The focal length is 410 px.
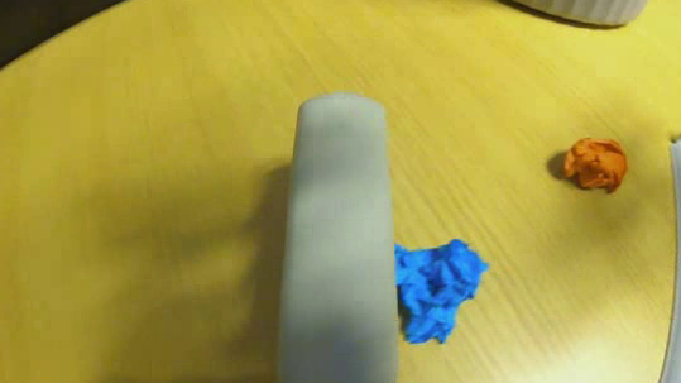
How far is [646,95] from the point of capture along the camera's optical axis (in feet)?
0.668

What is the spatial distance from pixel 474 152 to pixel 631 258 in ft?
0.320

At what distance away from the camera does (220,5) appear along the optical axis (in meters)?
0.267

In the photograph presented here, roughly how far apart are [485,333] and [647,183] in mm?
130

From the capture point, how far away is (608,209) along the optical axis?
0.166 meters

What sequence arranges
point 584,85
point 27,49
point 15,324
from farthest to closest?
point 27,49, point 584,85, point 15,324

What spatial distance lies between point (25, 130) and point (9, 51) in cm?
15.2

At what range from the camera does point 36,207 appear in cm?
18.6

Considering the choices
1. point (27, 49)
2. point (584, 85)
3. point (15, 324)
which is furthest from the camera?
point (27, 49)

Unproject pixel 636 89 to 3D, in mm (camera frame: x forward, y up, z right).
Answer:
(206, 80, 194)

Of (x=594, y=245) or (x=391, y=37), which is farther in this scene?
(x=391, y=37)

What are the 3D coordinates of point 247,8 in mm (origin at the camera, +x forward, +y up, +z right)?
(260, 152, -66)

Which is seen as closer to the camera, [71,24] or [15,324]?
[15,324]

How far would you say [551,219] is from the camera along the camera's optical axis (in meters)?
0.167

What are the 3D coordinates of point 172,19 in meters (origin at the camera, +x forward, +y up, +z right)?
(0.265, 0.152, -0.127)

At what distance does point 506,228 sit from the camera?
0.548 ft

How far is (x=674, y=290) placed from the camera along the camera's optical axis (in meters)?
0.143

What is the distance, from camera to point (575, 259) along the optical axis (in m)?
0.156

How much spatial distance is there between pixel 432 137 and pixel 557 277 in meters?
0.094

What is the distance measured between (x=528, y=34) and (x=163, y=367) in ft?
0.975

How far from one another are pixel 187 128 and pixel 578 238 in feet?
0.670

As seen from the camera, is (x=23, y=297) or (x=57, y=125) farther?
(x=57, y=125)

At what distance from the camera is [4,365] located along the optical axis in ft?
0.453
